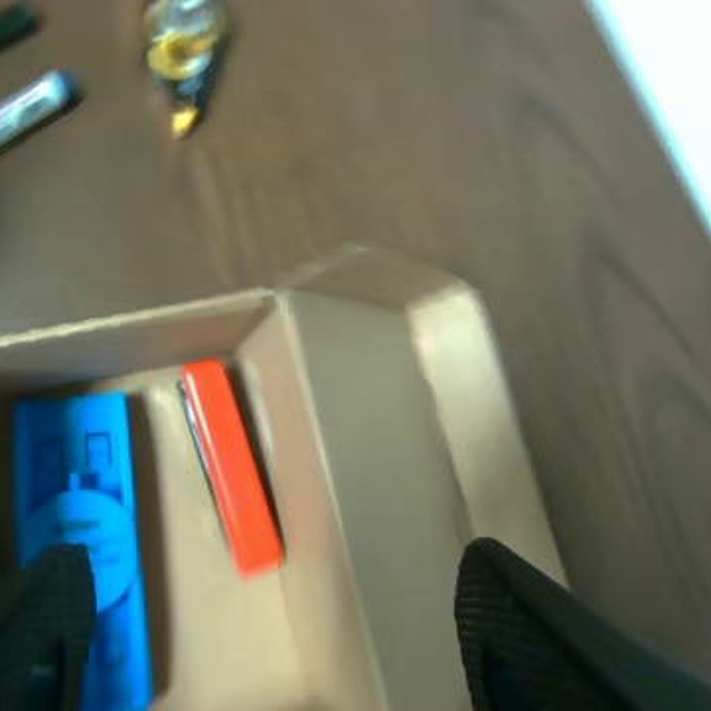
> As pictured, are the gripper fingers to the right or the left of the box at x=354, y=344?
left
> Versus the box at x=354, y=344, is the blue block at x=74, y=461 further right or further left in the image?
left
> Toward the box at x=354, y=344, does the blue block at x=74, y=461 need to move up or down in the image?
up
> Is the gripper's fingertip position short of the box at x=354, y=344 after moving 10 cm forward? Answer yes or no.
yes
